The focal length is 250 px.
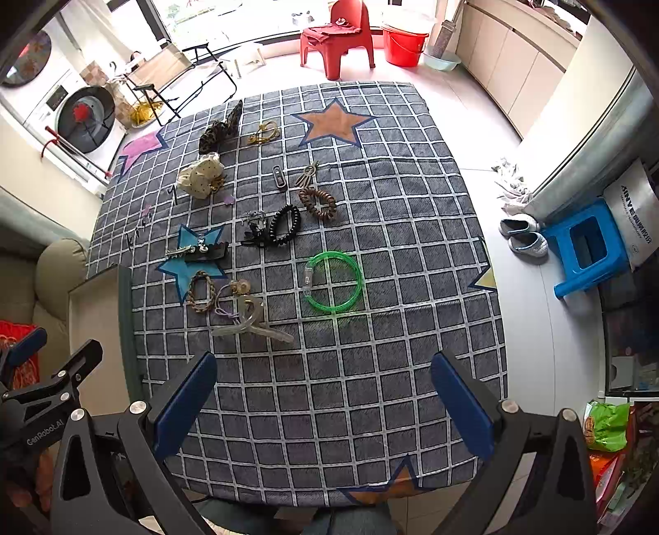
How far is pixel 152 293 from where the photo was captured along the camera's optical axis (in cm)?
34.6

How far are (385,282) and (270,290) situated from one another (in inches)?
5.93

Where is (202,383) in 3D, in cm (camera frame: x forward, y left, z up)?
(9.6, 5.3, -4.5)

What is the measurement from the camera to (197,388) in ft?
0.299

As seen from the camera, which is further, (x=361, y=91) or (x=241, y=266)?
(x=361, y=91)

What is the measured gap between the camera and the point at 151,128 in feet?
4.276

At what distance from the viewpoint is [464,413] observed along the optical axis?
0.249 feet

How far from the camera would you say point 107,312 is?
342mm

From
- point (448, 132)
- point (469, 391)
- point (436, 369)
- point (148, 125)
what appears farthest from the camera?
point (148, 125)

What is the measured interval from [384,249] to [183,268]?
0.300 meters

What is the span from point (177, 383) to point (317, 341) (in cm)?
23.4

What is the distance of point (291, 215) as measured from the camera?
0.357 m

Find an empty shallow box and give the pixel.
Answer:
(94, 313)

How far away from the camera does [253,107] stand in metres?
0.440

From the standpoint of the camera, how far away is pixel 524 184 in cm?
91.3

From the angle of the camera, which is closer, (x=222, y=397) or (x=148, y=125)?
(x=222, y=397)

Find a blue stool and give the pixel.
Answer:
(588, 247)

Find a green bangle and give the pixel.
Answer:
(334, 283)

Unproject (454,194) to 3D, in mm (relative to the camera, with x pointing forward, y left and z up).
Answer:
(346, -209, 136)

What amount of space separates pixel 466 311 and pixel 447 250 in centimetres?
8.9
